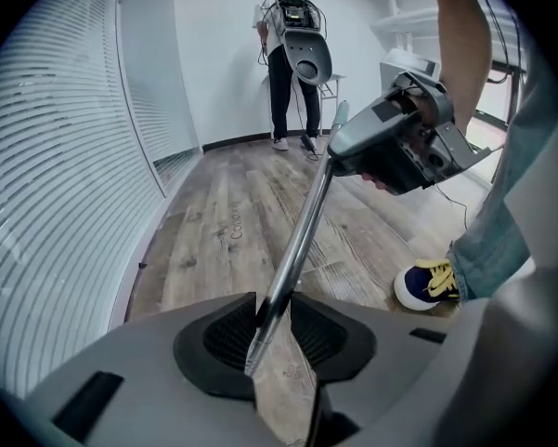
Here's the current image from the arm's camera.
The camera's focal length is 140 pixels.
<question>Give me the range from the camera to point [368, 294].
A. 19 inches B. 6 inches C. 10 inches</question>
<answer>C</answer>
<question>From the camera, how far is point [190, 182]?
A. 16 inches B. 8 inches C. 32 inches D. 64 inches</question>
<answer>C</answer>
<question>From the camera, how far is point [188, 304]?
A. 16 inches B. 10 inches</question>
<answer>B</answer>
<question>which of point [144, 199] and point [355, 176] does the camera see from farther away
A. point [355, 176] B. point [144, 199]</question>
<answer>A</answer>
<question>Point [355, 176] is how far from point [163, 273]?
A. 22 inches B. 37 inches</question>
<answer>B</answer>
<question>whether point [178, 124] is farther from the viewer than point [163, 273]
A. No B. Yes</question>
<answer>B</answer>
